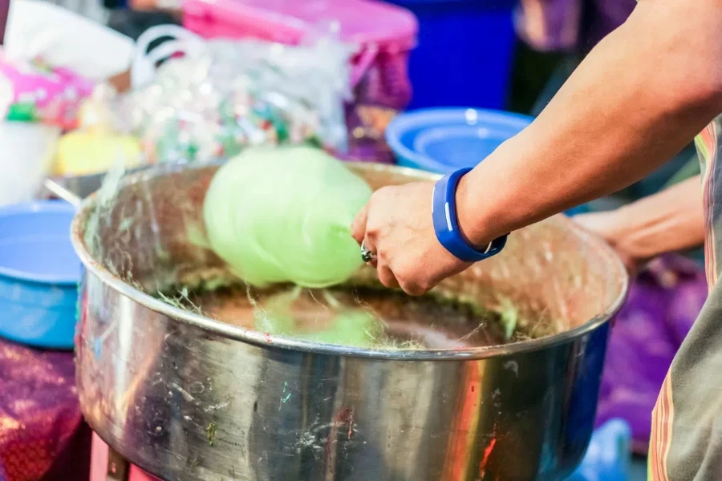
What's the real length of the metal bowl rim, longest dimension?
45.6 cm

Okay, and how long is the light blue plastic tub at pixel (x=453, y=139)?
31.4 cm

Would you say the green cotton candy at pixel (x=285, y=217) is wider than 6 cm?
Yes

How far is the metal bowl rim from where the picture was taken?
103.3 cm

